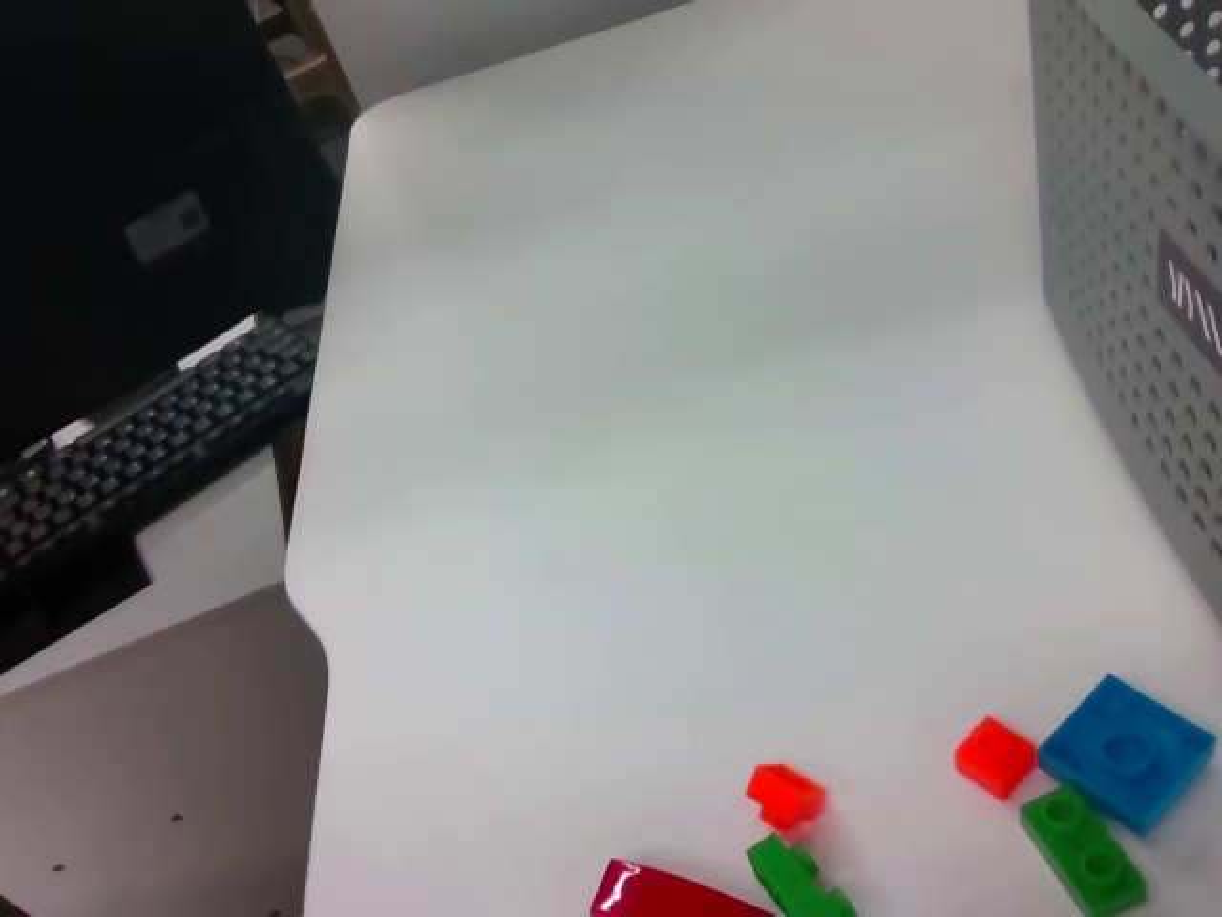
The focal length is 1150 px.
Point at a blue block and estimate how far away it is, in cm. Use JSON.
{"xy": [1131, 753], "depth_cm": 29.9}
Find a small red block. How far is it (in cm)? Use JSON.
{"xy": [995, 755], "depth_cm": 31.2}
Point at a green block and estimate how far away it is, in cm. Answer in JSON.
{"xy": [1083, 854], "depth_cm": 28.3}
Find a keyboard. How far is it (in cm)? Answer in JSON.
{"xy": [86, 495], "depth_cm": 85.4}
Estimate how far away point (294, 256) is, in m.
0.82
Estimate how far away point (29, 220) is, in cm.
69.9
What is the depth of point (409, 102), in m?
0.72
